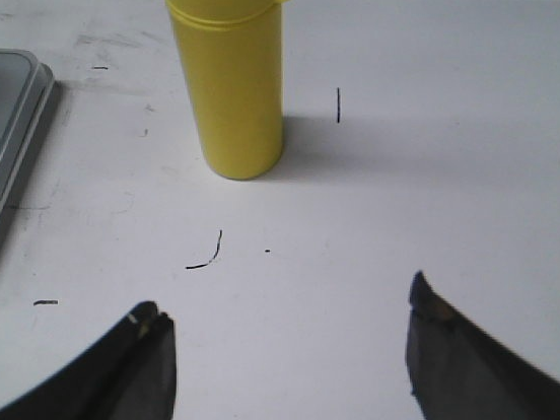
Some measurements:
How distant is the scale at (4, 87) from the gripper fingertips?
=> roughly 35.4 cm
